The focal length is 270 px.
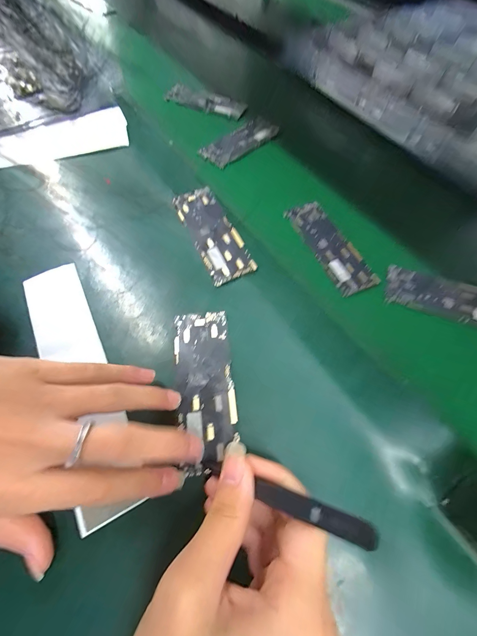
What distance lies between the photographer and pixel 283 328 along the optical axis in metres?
0.239

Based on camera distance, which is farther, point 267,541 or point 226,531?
point 267,541

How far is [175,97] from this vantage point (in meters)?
0.426

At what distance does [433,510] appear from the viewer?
175 millimetres

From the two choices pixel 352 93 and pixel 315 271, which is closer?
pixel 315 271

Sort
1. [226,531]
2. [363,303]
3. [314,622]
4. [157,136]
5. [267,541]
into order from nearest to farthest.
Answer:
[314,622] → [226,531] → [267,541] → [363,303] → [157,136]

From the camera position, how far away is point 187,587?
11.4 centimetres

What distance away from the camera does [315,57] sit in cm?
46.3

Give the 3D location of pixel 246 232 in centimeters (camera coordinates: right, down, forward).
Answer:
(0.9, -9.1, 28.3)

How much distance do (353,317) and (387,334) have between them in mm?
32

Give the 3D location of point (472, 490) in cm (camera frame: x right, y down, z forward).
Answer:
(15.2, 11.2, 17.3)

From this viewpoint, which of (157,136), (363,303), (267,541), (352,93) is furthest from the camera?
(352,93)

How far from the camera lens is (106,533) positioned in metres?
0.175

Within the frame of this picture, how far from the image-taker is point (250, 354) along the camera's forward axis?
22.7cm

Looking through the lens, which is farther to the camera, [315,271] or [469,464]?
[315,271]

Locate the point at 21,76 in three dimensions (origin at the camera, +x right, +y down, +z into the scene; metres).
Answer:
(-0.295, -0.330, 0.367)

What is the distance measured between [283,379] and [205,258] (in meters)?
0.139

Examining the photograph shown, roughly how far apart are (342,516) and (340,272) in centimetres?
21.3

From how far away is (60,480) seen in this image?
0.142 meters

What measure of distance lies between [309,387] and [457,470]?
0.355 feet

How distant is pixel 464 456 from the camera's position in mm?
183

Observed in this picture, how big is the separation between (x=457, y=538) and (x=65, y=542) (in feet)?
0.826

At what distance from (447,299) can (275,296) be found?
168mm
